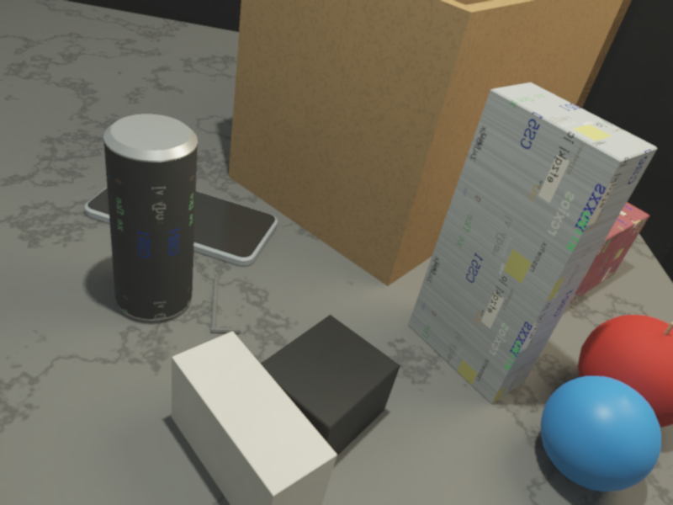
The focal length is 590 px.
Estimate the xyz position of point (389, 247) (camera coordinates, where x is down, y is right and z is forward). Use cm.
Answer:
(-0.4, 4.2, 46.5)

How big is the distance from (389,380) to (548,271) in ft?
0.37

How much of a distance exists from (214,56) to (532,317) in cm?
61.7

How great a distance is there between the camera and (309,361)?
0.34 m

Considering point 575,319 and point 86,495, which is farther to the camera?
point 575,319

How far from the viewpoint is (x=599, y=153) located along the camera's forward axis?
29.5 cm

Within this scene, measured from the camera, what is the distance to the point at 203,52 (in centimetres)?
81.1

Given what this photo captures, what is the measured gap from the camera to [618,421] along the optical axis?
326mm

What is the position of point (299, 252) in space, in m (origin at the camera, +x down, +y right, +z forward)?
(0.000, -0.032, 0.498)

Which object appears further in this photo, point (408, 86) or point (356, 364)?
point (408, 86)

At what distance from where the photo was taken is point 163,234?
36.1 centimetres

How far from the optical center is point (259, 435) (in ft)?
0.95

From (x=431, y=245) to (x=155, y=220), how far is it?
0.25 metres

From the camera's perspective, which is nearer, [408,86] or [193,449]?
[193,449]

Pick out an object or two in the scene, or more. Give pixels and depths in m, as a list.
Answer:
- ball (601,433): 0.326 m
- box (522,232): 0.344 m
- block (247,427): 0.291 m
- can (151,213): 0.349 m

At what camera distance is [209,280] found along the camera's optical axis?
1.477ft

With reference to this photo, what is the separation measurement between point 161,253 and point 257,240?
0.412ft

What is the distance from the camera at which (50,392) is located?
34.9 cm
